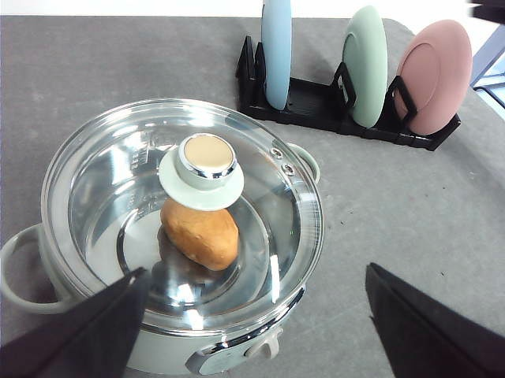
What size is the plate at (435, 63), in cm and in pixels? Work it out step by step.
True size: about 16.9 cm
Opposite edges: (426, 27), (448, 122)
Size in the image = sqrt((448 - 426)^2 + (122 - 27)^2) = 98 px
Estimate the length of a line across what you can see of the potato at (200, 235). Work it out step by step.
True size: about 7.6 cm
Opposite edges: (164, 229), (238, 243)
Size in the image = sqrt((238 - 164)^2 + (243 - 229)^2) = 75 px
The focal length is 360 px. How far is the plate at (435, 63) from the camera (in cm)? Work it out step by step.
Depth = focal length * true size / size in the image = 360 * 16.9 / 98 = 62.1 cm
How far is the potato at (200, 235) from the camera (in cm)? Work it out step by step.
Depth = focal length * true size / size in the image = 360 * 7.6 / 75 = 36.5 cm
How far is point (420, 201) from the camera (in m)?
0.627
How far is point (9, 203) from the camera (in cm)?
41.3
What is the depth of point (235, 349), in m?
0.288
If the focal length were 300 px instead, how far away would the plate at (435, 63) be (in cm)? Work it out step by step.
Depth = focal length * true size / size in the image = 300 * 16.9 / 98 = 51.7 cm
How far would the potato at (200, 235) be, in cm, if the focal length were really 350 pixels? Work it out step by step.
Depth = focal length * true size / size in the image = 350 * 7.6 / 75 = 35.5 cm
